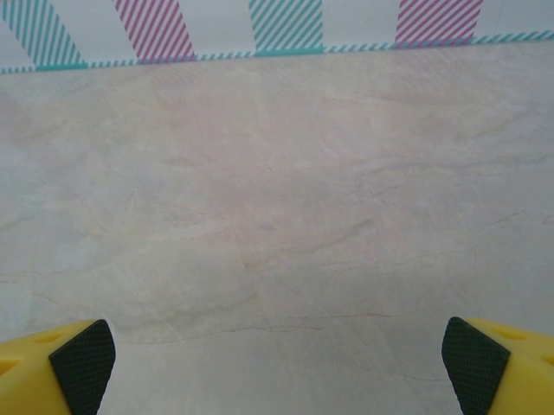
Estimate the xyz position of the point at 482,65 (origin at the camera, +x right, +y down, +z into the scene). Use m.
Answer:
(0.213, -0.146, 0.342)

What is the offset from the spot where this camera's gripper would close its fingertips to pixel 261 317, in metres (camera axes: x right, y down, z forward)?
(-0.008, 0.031, 0.114)

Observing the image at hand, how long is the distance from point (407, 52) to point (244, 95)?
18.8cm

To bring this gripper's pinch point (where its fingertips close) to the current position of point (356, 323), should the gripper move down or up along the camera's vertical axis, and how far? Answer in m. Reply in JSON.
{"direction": "down", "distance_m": 0.032}

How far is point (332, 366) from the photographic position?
184mm

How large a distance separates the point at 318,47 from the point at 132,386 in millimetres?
408

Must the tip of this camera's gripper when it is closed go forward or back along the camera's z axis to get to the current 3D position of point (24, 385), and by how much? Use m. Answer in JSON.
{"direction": "back", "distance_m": 0.030}

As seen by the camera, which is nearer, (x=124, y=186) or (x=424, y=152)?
(x=424, y=152)

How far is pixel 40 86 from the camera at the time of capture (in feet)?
1.464

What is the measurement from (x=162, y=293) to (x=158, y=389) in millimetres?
59

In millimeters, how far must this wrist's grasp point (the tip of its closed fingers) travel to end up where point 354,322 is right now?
118

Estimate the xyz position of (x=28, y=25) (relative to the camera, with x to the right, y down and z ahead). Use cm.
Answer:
(-33.7, -25.2, 46.4)

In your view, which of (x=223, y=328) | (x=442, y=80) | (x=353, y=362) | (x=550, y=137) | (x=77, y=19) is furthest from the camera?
(x=77, y=19)

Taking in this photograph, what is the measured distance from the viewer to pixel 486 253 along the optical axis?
0.698ft

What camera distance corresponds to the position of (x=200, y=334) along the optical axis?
0.205m

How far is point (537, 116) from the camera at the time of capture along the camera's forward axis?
0.285m

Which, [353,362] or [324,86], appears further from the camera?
[324,86]

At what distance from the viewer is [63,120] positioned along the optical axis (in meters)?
0.386

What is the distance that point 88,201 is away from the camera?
0.294 metres

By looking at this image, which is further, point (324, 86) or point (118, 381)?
point (324, 86)

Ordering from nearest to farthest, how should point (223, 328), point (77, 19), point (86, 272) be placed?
point (223, 328)
point (86, 272)
point (77, 19)

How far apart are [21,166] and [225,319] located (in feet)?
0.932

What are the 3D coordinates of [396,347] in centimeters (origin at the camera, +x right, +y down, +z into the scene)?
(6.7, 7.6, 18.5)

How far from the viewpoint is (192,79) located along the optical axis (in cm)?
40.0

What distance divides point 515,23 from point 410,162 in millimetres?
251

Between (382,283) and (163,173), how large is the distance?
20.5 centimetres

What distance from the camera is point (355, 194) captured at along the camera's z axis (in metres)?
0.258
